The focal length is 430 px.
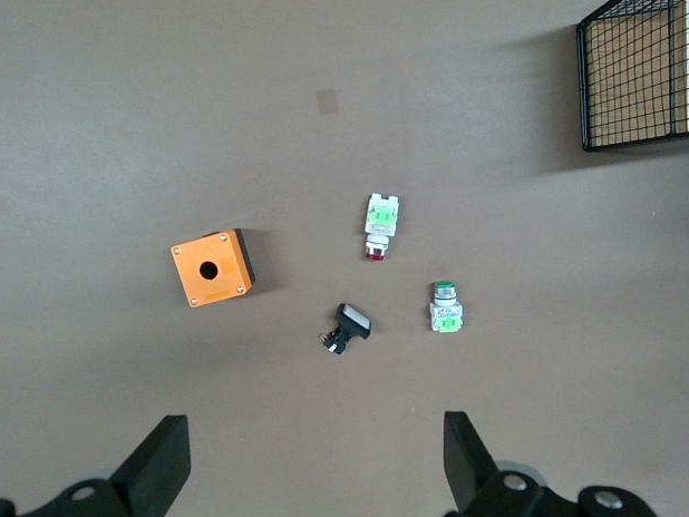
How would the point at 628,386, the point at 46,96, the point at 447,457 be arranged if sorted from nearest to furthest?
the point at 447,457, the point at 46,96, the point at 628,386

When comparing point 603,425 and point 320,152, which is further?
point 603,425

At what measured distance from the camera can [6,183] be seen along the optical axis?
55.3cm

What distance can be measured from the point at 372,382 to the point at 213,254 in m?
0.281

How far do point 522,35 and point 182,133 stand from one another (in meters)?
0.442

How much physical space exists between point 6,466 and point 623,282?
0.909 meters

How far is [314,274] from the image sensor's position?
0.578 m

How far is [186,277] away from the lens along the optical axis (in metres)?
0.511

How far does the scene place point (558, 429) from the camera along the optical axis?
621 mm

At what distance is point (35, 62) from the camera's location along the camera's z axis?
0.530 m

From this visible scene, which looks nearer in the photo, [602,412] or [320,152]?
[320,152]

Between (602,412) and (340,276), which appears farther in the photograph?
(602,412)

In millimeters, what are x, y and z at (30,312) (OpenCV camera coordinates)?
(-425, 73, 582)

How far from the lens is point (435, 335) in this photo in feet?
1.951

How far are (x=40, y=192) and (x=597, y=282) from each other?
0.748 meters

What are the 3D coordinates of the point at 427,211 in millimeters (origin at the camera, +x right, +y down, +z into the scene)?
(109, -62, 566)

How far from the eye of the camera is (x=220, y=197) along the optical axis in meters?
0.559

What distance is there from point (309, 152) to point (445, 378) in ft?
1.184

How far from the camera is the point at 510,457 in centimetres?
62.7

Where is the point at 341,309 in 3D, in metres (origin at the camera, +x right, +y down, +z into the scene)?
(-0.004, 0.067, 0.568)

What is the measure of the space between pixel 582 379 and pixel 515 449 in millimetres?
140

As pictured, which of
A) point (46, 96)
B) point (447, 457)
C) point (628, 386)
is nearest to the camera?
point (447, 457)

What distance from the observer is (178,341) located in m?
0.592
